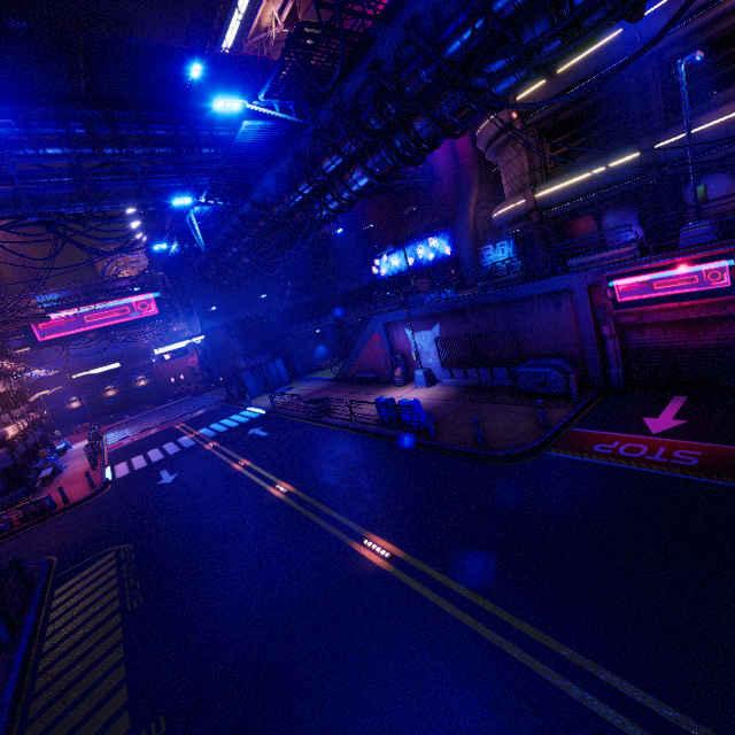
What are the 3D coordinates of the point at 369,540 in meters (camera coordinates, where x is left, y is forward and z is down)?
(-0.05, 10.03, 4.72)

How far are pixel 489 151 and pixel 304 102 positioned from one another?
14009 millimetres

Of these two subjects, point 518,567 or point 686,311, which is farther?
point 686,311

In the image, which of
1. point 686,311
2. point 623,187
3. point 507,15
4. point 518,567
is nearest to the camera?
point 518,567

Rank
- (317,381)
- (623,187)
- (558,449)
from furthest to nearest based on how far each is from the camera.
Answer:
(317,381) → (623,187) → (558,449)

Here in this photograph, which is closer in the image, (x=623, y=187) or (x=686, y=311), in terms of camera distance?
(x=686, y=311)

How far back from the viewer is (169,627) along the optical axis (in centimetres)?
901

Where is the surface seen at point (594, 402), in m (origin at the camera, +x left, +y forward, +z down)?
(-8.69, 14.09, 1.34)

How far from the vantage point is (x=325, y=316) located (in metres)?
39.3

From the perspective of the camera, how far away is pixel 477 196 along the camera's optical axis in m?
32.2

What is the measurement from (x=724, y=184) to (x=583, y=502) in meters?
15.1

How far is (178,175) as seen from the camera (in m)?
21.4

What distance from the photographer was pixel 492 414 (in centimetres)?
1532

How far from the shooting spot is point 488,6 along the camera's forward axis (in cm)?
805

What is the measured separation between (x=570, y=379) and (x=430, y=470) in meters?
6.46

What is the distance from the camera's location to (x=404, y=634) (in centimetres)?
703

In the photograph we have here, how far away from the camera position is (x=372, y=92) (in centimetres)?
1175

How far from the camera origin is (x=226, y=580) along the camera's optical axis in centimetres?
1012

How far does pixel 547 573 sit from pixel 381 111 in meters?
13.3

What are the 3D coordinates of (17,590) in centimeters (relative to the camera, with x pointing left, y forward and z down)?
(1187, 1248, 758)

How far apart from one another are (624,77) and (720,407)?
14.2 metres

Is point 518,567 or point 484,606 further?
point 518,567

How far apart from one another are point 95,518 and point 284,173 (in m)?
18.1
